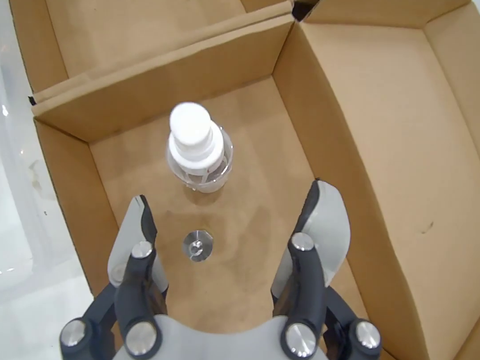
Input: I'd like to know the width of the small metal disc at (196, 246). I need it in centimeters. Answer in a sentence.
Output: The breadth of the small metal disc at (196, 246) is about 2.9 cm.
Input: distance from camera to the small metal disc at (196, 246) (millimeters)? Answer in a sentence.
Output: The distance between the lens and the small metal disc at (196, 246) is 210 mm.
